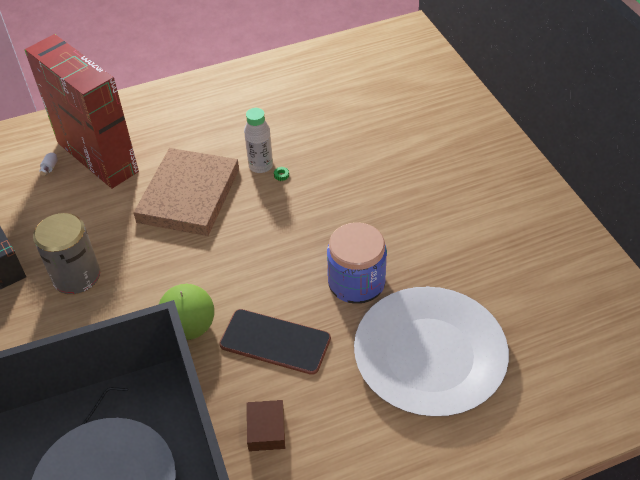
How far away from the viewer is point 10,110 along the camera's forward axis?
2.323m

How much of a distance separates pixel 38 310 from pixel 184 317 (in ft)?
0.829

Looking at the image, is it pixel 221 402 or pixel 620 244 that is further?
pixel 620 244

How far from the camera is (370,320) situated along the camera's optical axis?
1.210 metres

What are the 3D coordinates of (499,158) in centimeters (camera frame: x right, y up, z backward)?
(30.9, 14.0, -144.6)

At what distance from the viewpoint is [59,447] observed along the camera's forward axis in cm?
108.9

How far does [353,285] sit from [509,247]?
10.79 inches

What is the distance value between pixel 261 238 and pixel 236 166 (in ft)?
0.512

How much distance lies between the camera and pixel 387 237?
1.336 meters

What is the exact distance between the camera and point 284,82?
1.597 meters

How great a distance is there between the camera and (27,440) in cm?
111.7

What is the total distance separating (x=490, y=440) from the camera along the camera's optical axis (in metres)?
1.101

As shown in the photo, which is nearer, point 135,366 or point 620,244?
point 135,366

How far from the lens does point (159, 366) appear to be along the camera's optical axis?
1186 millimetres

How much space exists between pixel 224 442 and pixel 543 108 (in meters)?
0.756

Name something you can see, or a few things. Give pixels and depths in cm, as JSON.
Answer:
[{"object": "plate", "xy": [431, 351], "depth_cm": 118.9}, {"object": "bottle", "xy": [258, 141], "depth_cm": 138.4}]

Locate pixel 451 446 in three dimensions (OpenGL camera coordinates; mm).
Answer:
(172, -270, -1097)
